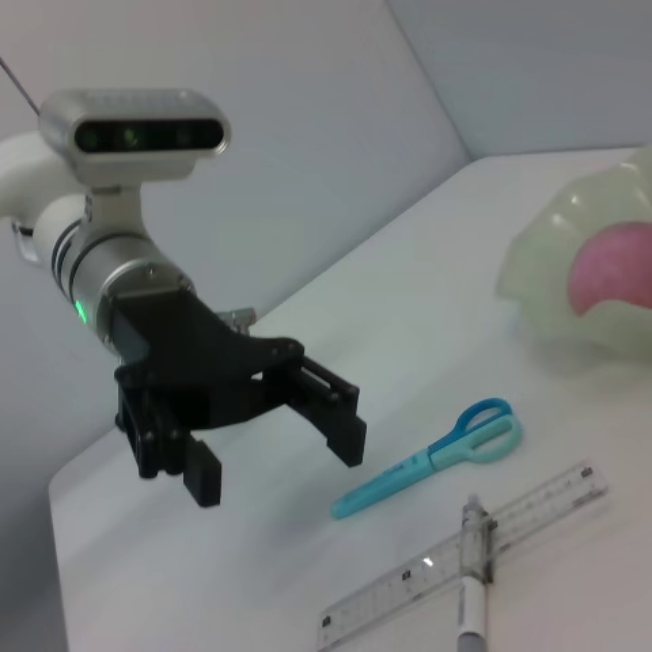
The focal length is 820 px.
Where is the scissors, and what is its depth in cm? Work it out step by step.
Position in the image: (429, 457)
Edge pixels: (331, 509), (515, 417)
Span in the image = sqrt((515 - 331)**2 + (509 - 417)**2) = 206 px
Actual span ~ 12.0 cm
Distance from the camera = focal length * actual span / span in the image = 820 * 12.0 / 206 = 47.8 cm
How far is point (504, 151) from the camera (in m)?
0.894
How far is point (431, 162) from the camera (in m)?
0.951
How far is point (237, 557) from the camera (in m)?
0.521
